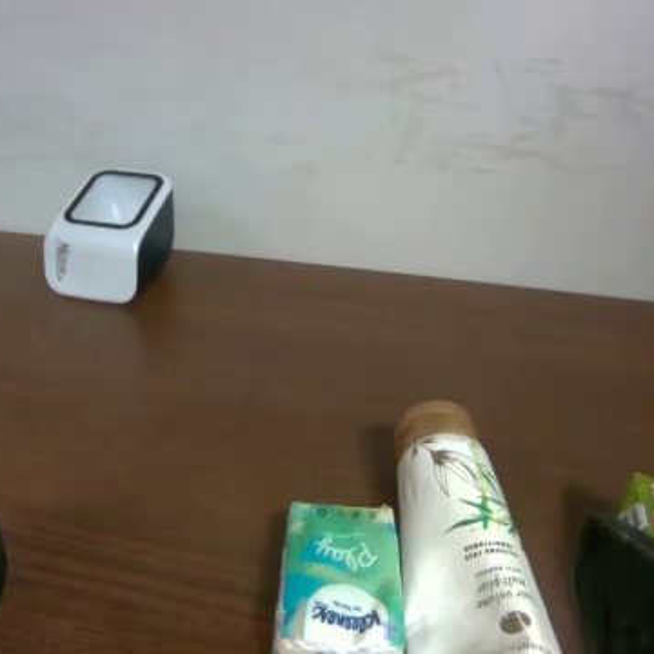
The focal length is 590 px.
As the gripper's camera sees it, which way, up or down, to aim at the packet at pixel (x=338, y=602)?
down
From the wrist camera, does the packet at pixel (x=338, y=602) show up left or right of the gripper?
right
what's the forward distance to the packet at pixel (x=338, y=602) from the fingertips along the gripper's axis
I need it in inches. Digits only.
3.9
